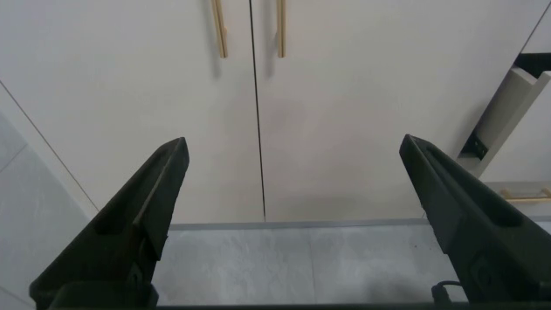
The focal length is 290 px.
1. Depth-wise, which is further back, point <193, 29> or point <196, 284>?
point <196, 284>
2. Is point <278, 240> more in the foreground than point <260, 125>?
no
3. Point <57, 36> vs point <423, 123>: is the first one farther from the camera?
no
4. distance from camera to point <210, 97> in metres?
0.433m
5. Estimate the distance that separates point <193, 29> and point <278, 240>. [metres]
0.569m
6. Straight-line distance, point <57, 36> to point <210, 97> in metres?
0.209m
